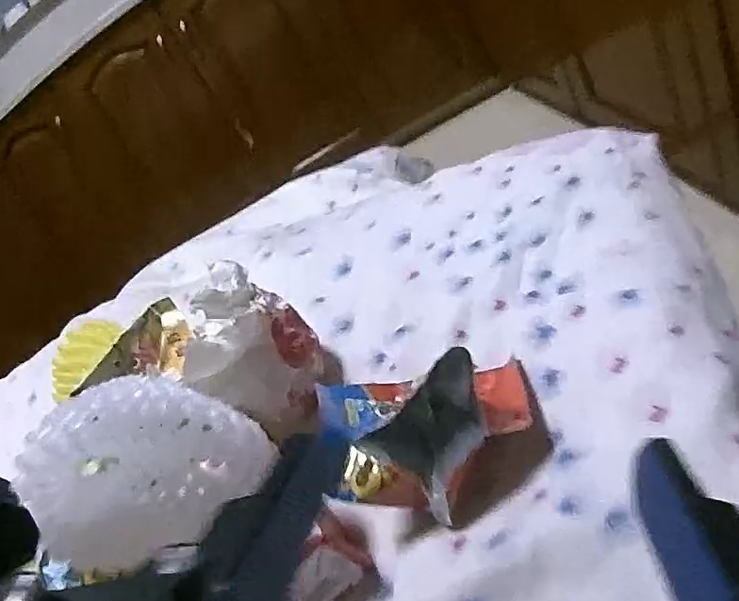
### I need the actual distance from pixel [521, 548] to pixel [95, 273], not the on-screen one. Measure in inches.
65.5

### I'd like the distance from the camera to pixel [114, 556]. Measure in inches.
6.7

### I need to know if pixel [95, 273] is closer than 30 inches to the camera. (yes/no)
no

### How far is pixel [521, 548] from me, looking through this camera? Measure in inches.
6.4

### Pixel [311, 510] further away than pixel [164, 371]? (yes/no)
no

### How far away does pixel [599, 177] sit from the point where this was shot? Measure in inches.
10.8

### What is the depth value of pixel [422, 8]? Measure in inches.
54.8

